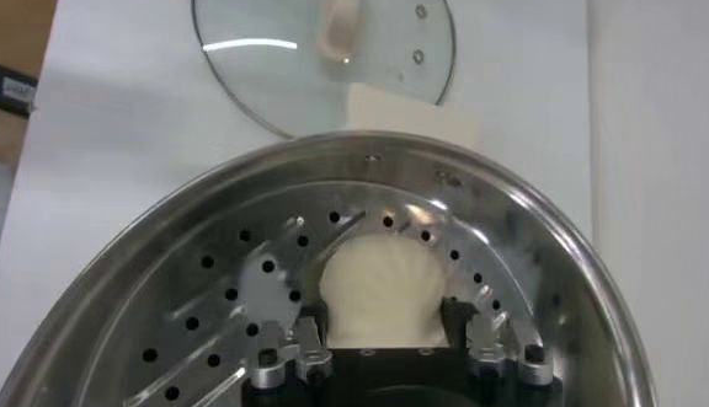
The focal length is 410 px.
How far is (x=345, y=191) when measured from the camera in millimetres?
249

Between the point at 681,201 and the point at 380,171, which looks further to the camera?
the point at 681,201

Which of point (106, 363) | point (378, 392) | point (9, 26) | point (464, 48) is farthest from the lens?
point (9, 26)

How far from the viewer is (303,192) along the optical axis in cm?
24.2

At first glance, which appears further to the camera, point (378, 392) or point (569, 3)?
point (569, 3)

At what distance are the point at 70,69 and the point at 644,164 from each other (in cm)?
59.1

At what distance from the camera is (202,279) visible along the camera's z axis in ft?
0.730

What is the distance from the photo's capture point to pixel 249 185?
215 millimetres

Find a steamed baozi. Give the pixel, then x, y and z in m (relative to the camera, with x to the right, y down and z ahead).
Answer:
(382,279), at (0.017, 0.045, 0.239)

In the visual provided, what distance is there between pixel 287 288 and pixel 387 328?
2.45 inches

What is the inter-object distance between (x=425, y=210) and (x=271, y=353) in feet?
0.458

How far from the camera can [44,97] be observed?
1.175 ft

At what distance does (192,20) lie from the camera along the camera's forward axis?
15.93 inches

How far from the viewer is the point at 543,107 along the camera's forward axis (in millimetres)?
498

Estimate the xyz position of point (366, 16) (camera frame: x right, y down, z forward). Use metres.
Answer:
(0.013, -0.206, 0.453)

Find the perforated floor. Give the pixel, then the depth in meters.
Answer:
(219, 304), 0.224 meters

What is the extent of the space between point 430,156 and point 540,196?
6.3 centimetres

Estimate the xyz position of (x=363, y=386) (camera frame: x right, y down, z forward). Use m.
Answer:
(0.003, 0.066, 0.143)

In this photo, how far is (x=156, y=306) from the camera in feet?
0.695
